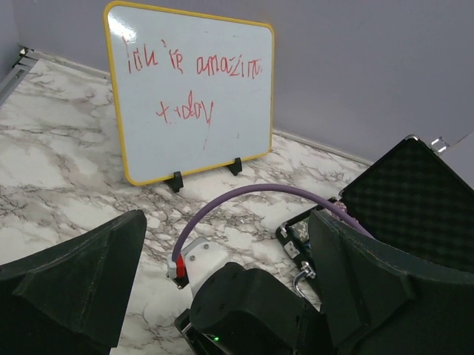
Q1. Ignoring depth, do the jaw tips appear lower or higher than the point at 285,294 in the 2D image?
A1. In the 2D image, the jaw tips appear higher than the point at 285,294.

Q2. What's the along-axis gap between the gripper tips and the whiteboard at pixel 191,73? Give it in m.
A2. 0.393 m along the approach axis.

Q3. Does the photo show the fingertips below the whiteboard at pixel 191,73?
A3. Yep.

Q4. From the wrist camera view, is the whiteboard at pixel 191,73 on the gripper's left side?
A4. yep

